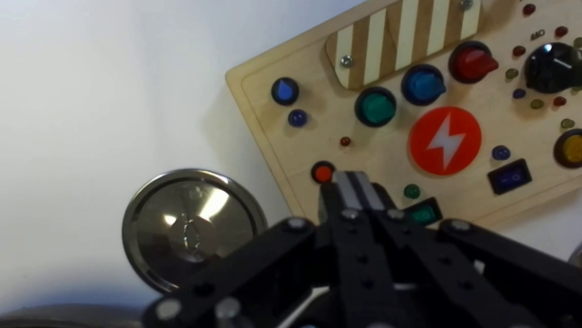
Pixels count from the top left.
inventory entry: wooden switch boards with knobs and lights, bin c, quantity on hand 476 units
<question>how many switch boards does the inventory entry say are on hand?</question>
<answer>the entry lists 476 units on hand.</answer>
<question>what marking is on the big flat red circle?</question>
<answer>a white lightning bolt</answer>
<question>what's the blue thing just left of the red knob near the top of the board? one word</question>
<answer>knob</answer>
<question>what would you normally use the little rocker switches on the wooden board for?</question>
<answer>they're used to turn something on or off.</answer>
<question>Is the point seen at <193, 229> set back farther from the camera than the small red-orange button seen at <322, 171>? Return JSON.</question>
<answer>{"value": true}</answer>
